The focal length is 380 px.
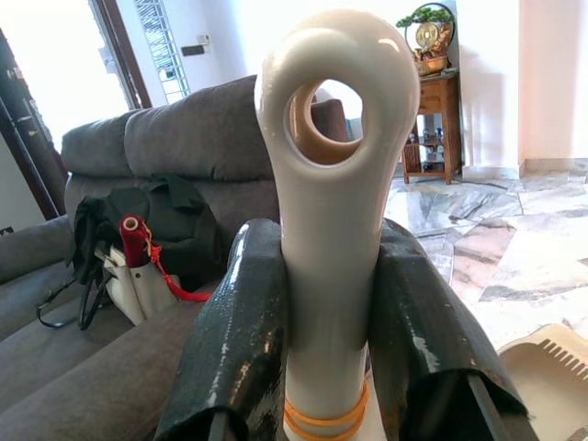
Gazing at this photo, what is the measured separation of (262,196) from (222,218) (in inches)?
3.92

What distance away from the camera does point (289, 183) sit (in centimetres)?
6.8

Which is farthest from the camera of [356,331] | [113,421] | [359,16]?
[113,421]

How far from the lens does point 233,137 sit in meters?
0.786

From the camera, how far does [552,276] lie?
1360 millimetres

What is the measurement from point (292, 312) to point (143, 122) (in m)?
1.108

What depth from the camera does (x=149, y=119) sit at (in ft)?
3.366

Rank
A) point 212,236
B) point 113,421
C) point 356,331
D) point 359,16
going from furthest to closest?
point 212,236 → point 113,421 → point 356,331 → point 359,16

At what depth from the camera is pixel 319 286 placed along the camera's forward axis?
0.242 feet

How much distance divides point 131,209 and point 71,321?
0.367 m

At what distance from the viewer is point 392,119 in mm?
62

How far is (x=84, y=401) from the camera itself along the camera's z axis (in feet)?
1.754

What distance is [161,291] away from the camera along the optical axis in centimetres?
80.7

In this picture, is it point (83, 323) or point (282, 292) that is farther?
point (83, 323)

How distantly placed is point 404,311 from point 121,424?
0.588m

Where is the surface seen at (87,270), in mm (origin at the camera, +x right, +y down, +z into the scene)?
(-514, 126, 905)

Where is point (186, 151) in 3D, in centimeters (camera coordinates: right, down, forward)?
(-26.4, -16.1, 88.2)

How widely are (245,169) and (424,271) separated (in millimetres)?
738

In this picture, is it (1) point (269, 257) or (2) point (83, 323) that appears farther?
(2) point (83, 323)

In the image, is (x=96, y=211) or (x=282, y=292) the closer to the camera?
(x=282, y=292)

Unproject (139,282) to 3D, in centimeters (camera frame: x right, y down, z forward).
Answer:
(-33.7, 13.5, 78.7)

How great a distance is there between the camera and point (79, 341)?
84.4 cm

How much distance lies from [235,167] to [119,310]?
0.488 meters
